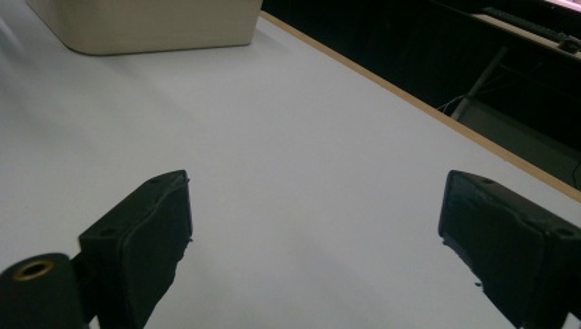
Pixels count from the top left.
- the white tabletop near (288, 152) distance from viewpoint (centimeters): 27.4
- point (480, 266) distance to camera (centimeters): 8.1
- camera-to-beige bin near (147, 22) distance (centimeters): 32.1
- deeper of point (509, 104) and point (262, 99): point (509, 104)
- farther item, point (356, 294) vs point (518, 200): point (356, 294)
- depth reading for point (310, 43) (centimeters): 60.1
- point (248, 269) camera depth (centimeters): 17.8
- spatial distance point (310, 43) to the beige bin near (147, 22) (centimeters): 35.4
